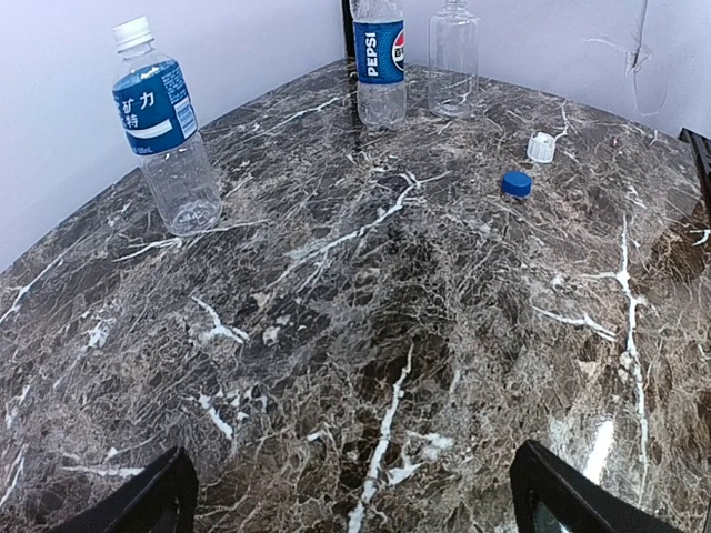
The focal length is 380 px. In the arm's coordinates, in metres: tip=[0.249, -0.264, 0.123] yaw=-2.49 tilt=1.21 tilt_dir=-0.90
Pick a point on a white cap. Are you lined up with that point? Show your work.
White cap: at (131, 33)
Spot straight below the gripper: (368, 521)
Gap right in the image ~ -0.161 m
Gap up in the image ~ 0.260 m
Image right, in the arm's axes = (cos(yaw), sin(yaw)) = (cos(-2.49), sin(-2.49)) = (-0.795, -0.606)
Image up, in the arm's axes = (-sin(yaw), cos(yaw)) = (0.606, -0.795)
Move = gap right * image right + gap up * image up = -0.161 * (-0.795, -0.606) + 0.260 * (0.606, -0.795) = (0.286, -0.109) m
Target = tip + move = (0.249, -0.264) + (0.286, -0.109) = (0.535, -0.373) m
Length of the move = sqrt(0.286**2 + (-0.109)**2) = 0.306 m
Lined up (within 0.02 m)? 0.306 >= 0.02, so no
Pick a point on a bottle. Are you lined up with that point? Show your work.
Bottle: at (151, 97)
Spot straight below the gripper: (368, 521)
Gap right in the image ~ -0.151 m
Gap up in the image ~ 0.246 m
Image right, in the arm's axes = (cos(yaw), sin(yaw)) = (cos(-2.49), sin(-2.49)) = (-0.795, -0.606)
Image up, in the arm's axes = (-sin(yaw), cos(yaw)) = (0.606, -0.795)
Move = gap right * image right + gap up * image up = -0.151 * (-0.795, -0.606) + 0.246 * (0.606, -0.795) = (0.269, -0.104) m
Target = tip + move = (0.249, -0.264) + (0.269, -0.104) = (0.518, -0.368) m
Length of the move = sqrt(0.269**2 + (-0.104)**2) = 0.288 m
Lined up (within 0.02 m)? 0.288 >= 0.02, so no
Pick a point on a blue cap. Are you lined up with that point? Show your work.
Blue cap: at (517, 183)
Spot straight below the gripper: (368, 521)
Gap right in the image ~ 0.162 m
Gap up in the image ~ 0.277 m
Image right, in the arm's axes = (cos(yaw), sin(yaw)) = (cos(-2.49), sin(-2.49)) = (-0.795, -0.606)
Image up, in the arm's axes = (-sin(yaw), cos(yaw)) = (0.606, -0.795)
Move = gap right * image right + gap up * image up = 0.162 * (-0.795, -0.606) + 0.277 * (0.606, -0.795) = (0.039, -0.318) m
Target = tip + move = (0.249, -0.264) + (0.039, -0.318) = (0.288, -0.582) m
Length of the move = sqrt(0.039**2 + (-0.318)**2) = 0.320 m
Lined up (within 0.02 m)? 0.320 >= 0.02, so no
